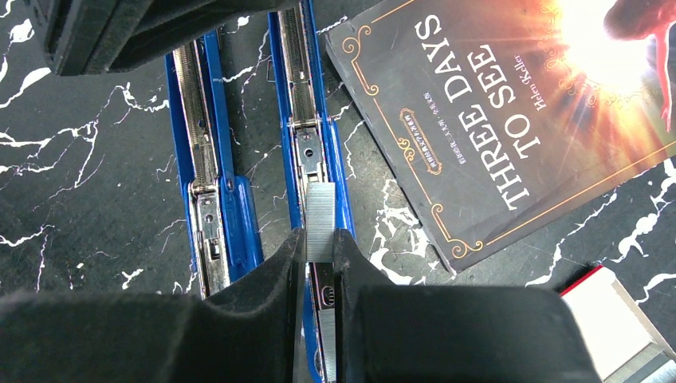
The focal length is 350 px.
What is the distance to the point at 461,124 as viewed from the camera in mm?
185

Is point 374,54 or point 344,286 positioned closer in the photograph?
point 344,286

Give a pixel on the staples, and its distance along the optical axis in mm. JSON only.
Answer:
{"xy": [320, 219], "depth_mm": 147}

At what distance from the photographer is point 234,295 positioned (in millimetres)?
77

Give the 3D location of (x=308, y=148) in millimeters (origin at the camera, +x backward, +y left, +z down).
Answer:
(-172, 15, -23)

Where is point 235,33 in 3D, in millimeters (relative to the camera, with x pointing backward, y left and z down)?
(-200, 60, -94)

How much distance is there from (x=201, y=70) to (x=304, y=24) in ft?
0.189

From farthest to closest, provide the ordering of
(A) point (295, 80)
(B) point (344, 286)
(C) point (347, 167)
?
(C) point (347, 167), (A) point (295, 80), (B) point (344, 286)

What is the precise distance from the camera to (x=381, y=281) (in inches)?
3.46

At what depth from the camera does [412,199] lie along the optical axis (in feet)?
0.610

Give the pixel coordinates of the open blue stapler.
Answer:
(343, 199)

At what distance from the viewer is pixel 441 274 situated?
0.194m

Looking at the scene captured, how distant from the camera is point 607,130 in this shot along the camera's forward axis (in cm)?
18.3

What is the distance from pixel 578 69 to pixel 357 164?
0.128m

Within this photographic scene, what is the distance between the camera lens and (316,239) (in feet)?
0.479

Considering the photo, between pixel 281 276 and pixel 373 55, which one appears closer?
pixel 281 276

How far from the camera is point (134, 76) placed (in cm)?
20.2

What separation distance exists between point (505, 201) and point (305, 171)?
0.108 m
